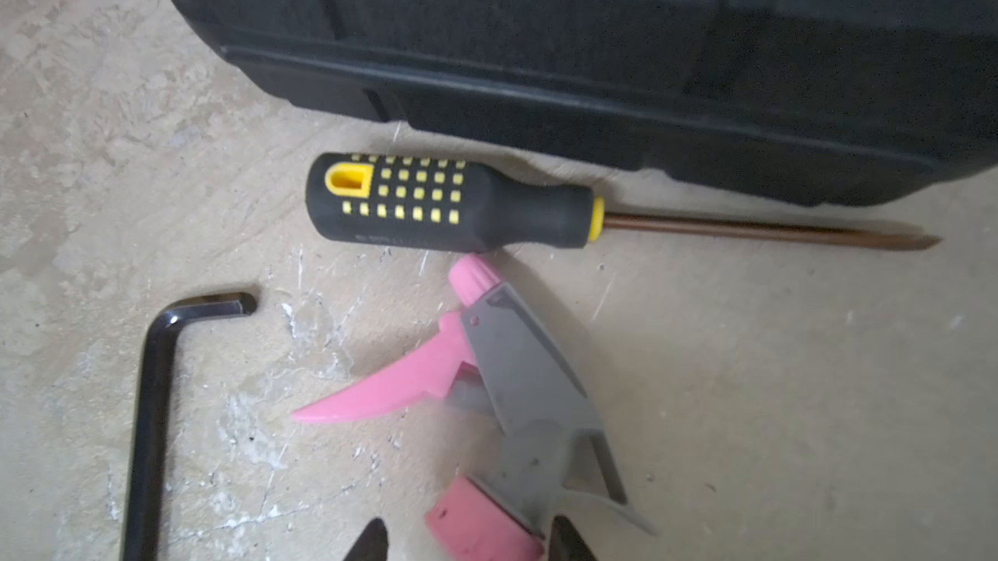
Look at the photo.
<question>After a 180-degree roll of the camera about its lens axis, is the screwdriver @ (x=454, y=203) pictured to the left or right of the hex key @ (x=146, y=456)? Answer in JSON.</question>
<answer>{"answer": "left"}</answer>
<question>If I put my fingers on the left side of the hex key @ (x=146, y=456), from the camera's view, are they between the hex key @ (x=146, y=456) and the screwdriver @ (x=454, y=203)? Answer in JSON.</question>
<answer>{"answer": "no"}</answer>
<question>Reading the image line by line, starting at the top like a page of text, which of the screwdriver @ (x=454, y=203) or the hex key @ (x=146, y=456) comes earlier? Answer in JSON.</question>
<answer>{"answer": "the screwdriver"}</answer>
